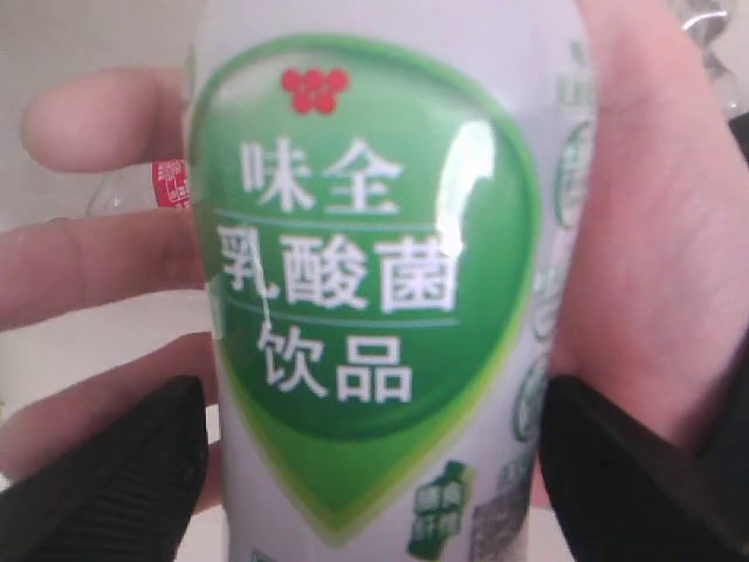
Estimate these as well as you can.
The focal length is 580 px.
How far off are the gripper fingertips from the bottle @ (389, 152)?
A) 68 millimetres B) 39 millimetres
A)
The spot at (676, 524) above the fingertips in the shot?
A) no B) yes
A)
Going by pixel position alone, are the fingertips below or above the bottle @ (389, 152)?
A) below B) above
A)
